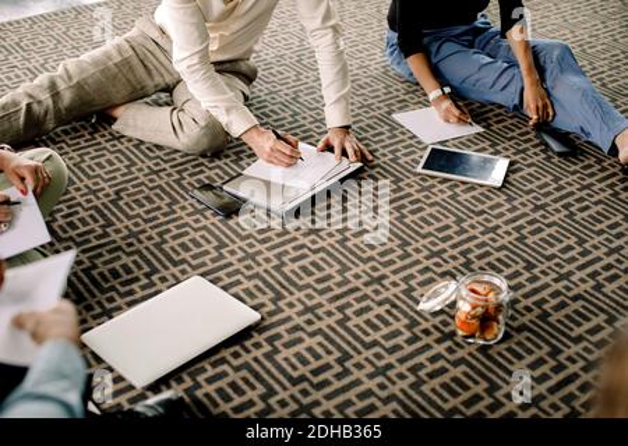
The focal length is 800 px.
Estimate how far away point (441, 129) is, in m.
2.066
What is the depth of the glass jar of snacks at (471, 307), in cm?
141.7
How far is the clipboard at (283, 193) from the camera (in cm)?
177.3
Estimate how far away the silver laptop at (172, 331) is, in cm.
141.7
